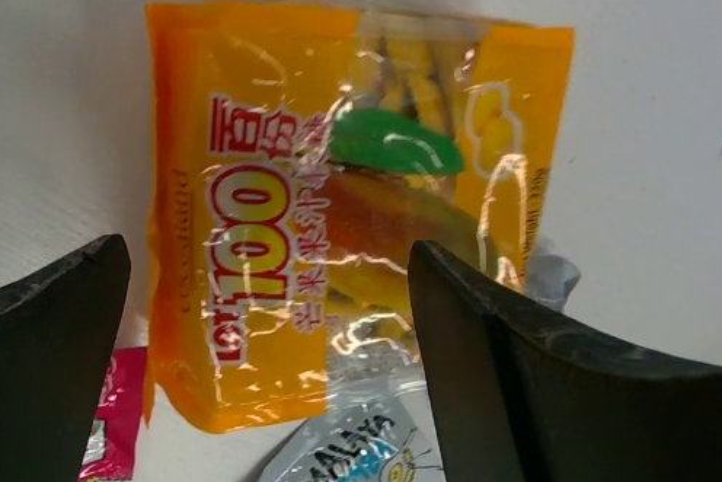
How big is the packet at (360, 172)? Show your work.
Physical size: about 13.0 cm
Opposite edges: (360, 8), (362, 397)
Apparent size = sqrt((362 - 360)^2 + (397 - 8)^2) = 389 px
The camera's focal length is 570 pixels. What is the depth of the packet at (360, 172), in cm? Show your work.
Distance = focal length * physical size / apparent size = 570 * 13.0 / 389 = 19.0 cm
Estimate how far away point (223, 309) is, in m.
0.172
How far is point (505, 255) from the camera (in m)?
0.215
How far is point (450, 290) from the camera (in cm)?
11.1
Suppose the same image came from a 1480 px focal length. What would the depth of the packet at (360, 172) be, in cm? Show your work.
Distance = focal length * physical size / apparent size = 1480 * 13.0 / 389 = 49.5 cm
